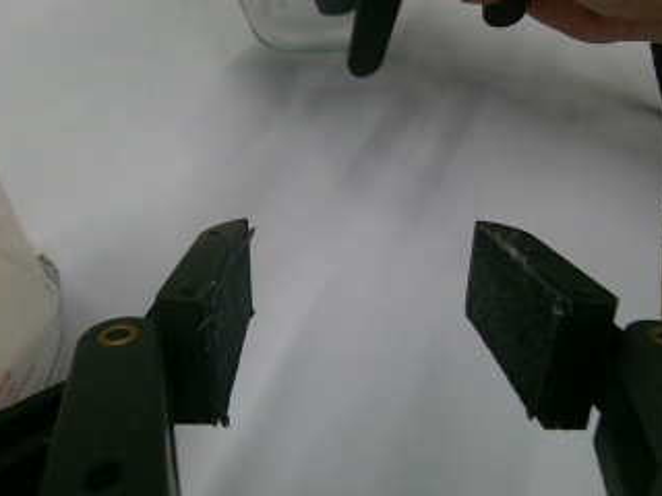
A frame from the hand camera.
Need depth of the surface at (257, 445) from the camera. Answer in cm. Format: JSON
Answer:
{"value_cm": 16.7}
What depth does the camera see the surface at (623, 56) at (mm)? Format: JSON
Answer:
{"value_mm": 355}
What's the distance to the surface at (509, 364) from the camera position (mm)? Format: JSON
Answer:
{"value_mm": 90}
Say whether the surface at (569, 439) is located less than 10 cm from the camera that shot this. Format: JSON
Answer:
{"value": false}
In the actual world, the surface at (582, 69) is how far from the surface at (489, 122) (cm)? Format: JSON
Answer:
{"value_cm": 11.4}
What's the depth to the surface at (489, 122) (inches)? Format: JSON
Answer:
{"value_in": 11.2}
